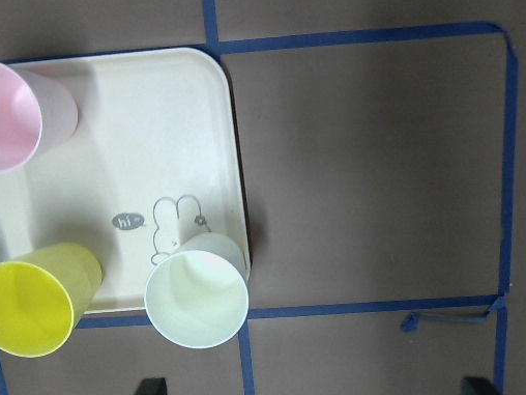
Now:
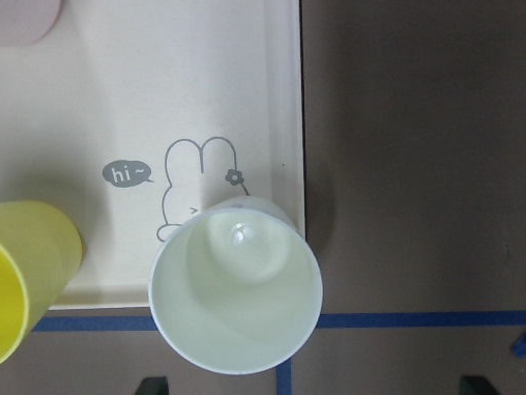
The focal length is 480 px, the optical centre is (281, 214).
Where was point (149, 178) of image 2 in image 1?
[143, 224]
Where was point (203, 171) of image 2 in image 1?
[179, 217]
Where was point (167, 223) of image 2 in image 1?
[157, 252]
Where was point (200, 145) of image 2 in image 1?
[175, 201]
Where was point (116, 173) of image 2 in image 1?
[121, 222]
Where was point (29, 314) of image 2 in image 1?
[74, 318]
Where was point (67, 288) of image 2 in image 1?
[94, 299]
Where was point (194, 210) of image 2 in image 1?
[174, 243]
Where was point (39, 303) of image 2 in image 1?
[78, 310]
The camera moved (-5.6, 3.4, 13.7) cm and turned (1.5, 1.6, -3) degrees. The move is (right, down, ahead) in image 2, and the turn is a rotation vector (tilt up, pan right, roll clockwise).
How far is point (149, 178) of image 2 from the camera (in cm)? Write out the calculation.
In image 1: (143, 224)
Lens distortion: small
With the camera's turn undone = (143, 224) rotated by (-1.5, -1.6, 3) degrees = (128, 229)
Parallax in y = 229 - 178 = 51 px
Pixels from centre = 229 - 214 = 15 px
Depth = (focal length * move down - pixels from centre * move ahead) / parallax = (480 * 3.4 - 15 * 13.7) / 51 = (1632 - 205.5) / 51 = 1426.5 / 51 = 28.0 cm
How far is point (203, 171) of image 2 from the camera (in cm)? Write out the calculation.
In image 1: (179, 217)
Lens distortion: small
With the camera's turn undone = (179, 217) rotated by (-1.5, -1.6, 3) degrees = (165, 224)
Parallax in y = 224 - 171 = 53 px
Pixels from centre = 224 - 214 = 10 px
Depth = (focal length * move down - pixels from centre * move ahead) / parallax = (480 * 3.4 - 10 * 13.7) / 53 = (1632 - 137) / 53 = 1495 / 53 = 28.2 cm
